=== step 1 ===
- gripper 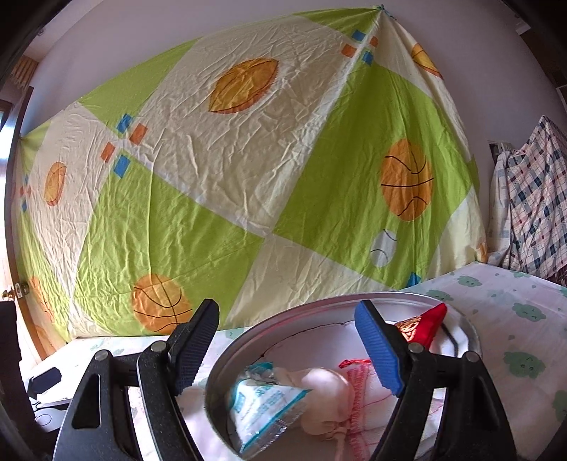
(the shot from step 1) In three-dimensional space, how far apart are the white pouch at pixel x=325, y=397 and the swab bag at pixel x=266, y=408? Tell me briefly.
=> It comes to 2.4 in.
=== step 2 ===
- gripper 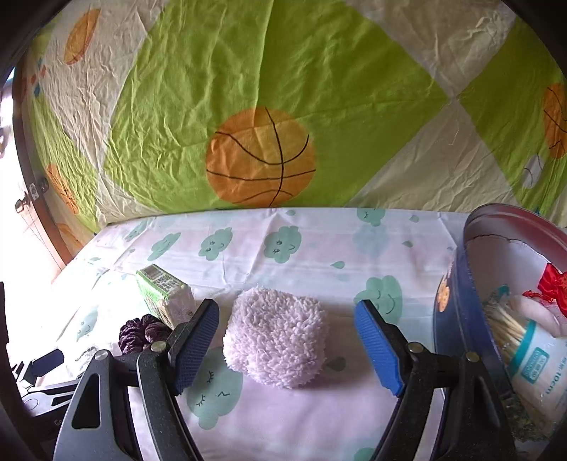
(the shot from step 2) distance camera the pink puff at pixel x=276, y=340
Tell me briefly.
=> Roughly 5.1 in.
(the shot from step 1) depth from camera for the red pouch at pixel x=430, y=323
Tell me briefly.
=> Roughly 6.0 in from the viewpoint.
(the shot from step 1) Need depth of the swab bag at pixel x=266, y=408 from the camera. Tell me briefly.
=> Its depth is about 4.5 in.
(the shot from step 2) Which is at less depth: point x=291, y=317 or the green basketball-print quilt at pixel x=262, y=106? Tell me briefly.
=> Point x=291, y=317 is closer to the camera.
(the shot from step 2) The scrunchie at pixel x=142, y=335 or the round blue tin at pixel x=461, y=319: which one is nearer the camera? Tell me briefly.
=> the round blue tin
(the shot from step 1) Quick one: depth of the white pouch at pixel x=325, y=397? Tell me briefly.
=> I'd estimate 5.9 in.
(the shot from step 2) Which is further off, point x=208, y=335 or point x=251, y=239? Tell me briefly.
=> Point x=251, y=239 is further away.
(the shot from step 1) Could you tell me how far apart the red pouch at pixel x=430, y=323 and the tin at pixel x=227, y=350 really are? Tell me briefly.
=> It comes to 8.4 in.
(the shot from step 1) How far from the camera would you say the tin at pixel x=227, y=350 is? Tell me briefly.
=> 8.7 in.
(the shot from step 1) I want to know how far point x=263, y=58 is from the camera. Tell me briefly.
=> Looks like 12.5 in.
